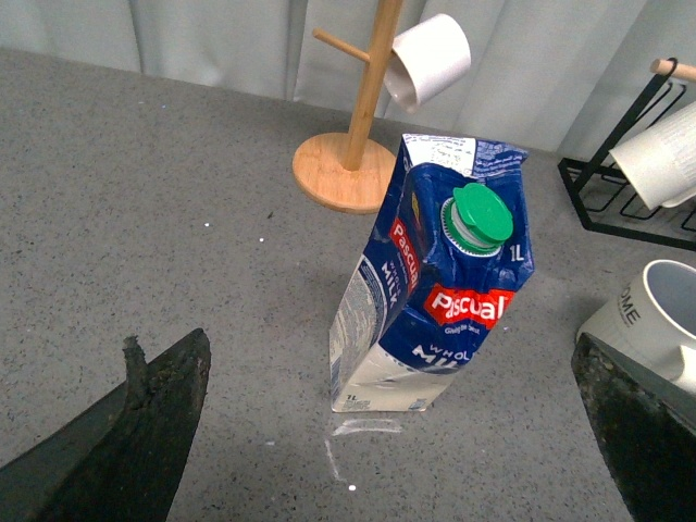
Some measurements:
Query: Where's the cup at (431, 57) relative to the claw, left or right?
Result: Right
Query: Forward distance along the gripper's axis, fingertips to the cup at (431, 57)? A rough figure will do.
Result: 36 cm
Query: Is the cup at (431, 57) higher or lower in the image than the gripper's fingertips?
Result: Higher
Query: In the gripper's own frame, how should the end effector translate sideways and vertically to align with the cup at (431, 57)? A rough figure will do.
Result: Right: 7 cm, then up: 4 cm
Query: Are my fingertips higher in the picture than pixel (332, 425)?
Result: Yes
